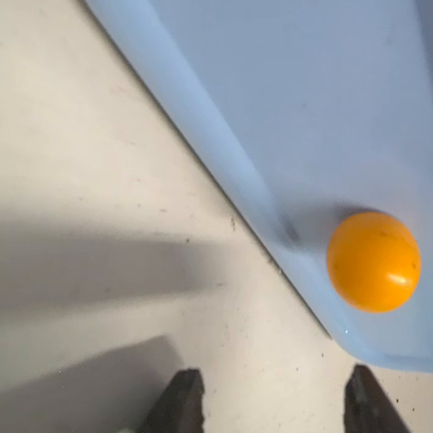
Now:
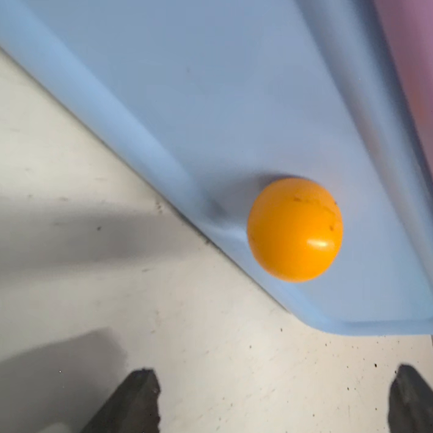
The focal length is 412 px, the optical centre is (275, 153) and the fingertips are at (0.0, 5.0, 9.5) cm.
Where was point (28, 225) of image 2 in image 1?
[135, 231]
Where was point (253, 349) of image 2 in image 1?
[298, 371]
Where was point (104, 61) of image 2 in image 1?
[226, 87]
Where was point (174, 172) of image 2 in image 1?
[260, 195]
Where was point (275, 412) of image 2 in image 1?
out of view
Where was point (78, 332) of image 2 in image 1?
[148, 336]
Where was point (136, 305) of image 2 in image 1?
[211, 317]
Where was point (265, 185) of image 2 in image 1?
[346, 216]
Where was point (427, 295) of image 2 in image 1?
out of view
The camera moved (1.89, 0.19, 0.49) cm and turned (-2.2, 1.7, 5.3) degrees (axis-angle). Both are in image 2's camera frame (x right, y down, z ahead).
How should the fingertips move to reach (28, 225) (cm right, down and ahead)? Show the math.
In image 1: (135, 231)
Lens distortion: small
Without the rotation = (135, 231) rotated by (2.2, -1.7, -5.3) degrees = (129, 229)
Disparity in x = 129 - 28 = 101 px
Pixels from centre = 129 - 275 = -146 px
Depth = (focal length * move right - pixels from centre * move ahead) / disparity = (412 * 1.89 - (-146) * 0.49) / 101 = (778.68 - (-71.54)) / 101 = 850.22 / 101 = 8.4 cm
Right of the camera = (x - centre x) * depth / focal length = (28 - 275) * 8.4 / 412 = -5.0 cm
Down from the camera = (y - centre y) * depth / focal length = (225 - 153) * 8.4 / 412 = 1.5 cm
From the fingertips = (right, down, depth) - fingertips = (-5.0, 1.5, 8.4) - (0.0, 5.0, 9.5) = (-5.0, -3.5, -1.1) cm
If I closed now, would that point be between the fingertips? no
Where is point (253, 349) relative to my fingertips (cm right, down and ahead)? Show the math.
In image 1: (298, 371)
Lens distortion: small
Without the rotation = (298, 371) rotated by (2.2, -1.7, -5.3) degrees = (304, 348)
Disparity in x = 304 - 253 = 51 px
Pixels from centre = 304 - 275 = 29 px
Depth = (focal length * move right - pixels from centre * move ahead) / disparity = (412 * 1.89 - 29 * 0.49) / 51 = (778.68 - 14.21) / 51 = 764.47 / 51 = 15.0 cm
Right of the camera ~ -0.8 cm
Down from the camera ~ 6.7 cm
From the fingertips = (right, down, depth) - fingertips = (-0.8, 6.7, 15.0) - (0.0, 5.0, 9.5) = (-0.8, 1.7, 5.5) cm
If I closed now, would that point be between the fingertips? no
